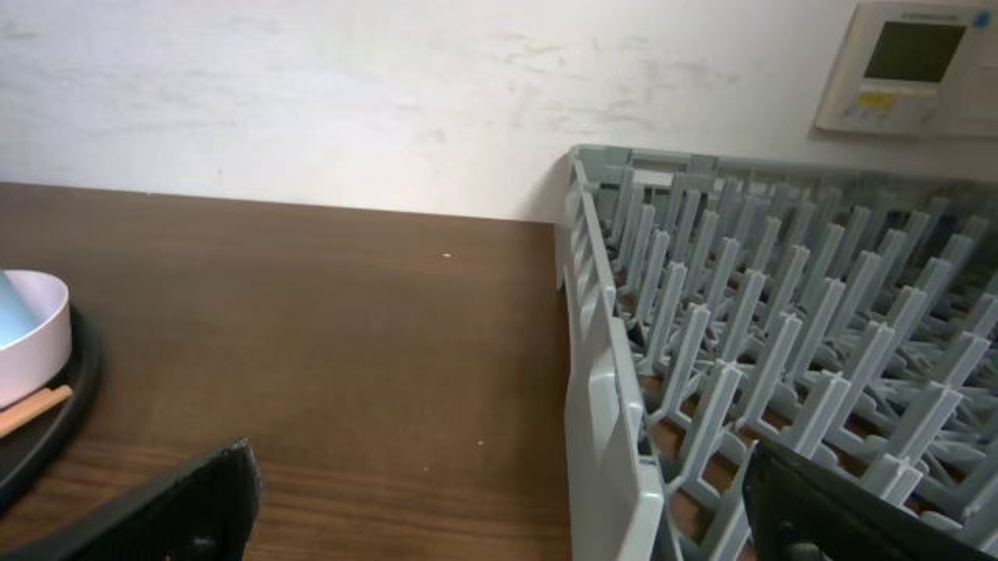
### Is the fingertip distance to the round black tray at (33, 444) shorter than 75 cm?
Yep

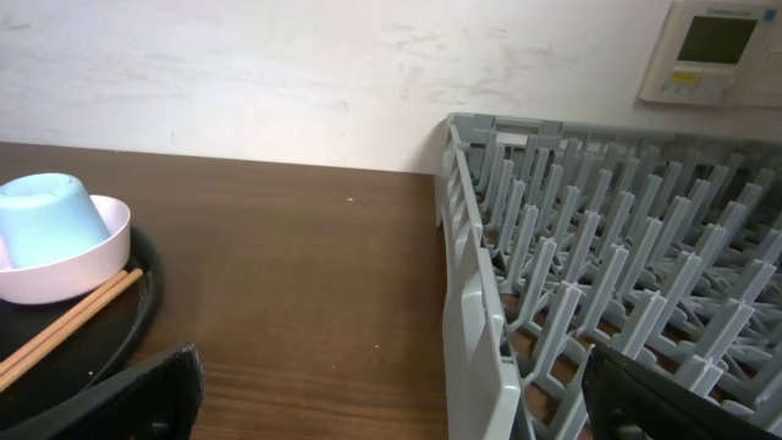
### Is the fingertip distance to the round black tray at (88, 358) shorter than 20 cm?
Nope

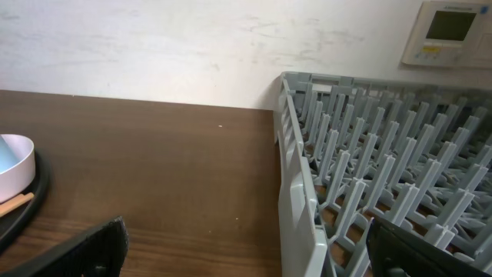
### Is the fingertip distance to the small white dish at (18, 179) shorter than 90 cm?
Yep

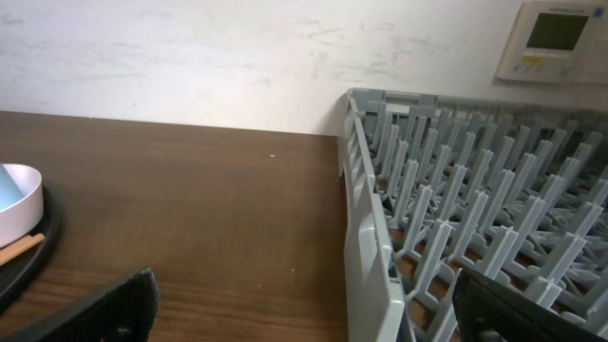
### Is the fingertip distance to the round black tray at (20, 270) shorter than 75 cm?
Yep

